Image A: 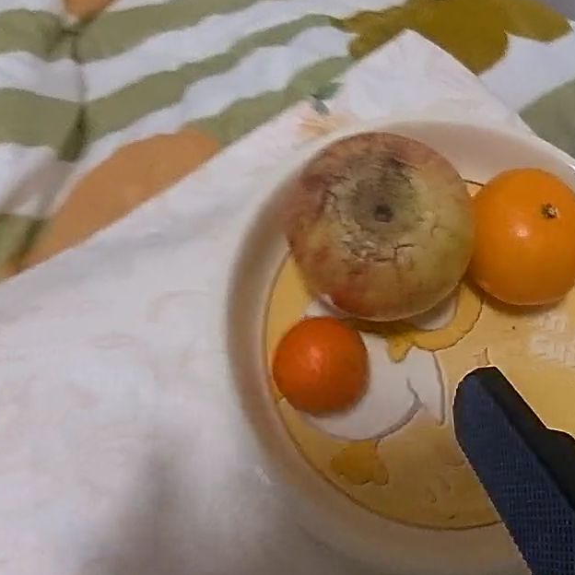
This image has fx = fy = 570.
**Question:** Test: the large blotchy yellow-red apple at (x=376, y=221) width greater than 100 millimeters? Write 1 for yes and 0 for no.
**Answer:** 0

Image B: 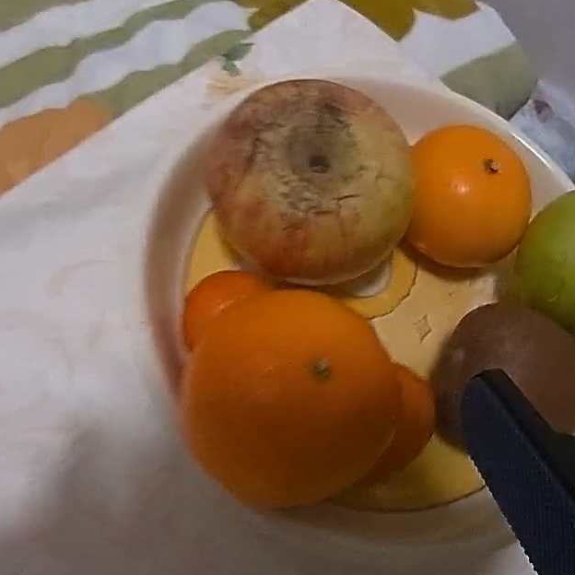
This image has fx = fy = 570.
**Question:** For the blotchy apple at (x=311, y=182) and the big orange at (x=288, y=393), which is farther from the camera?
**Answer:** the blotchy apple

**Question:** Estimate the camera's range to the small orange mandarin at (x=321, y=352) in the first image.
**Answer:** 193 millimeters

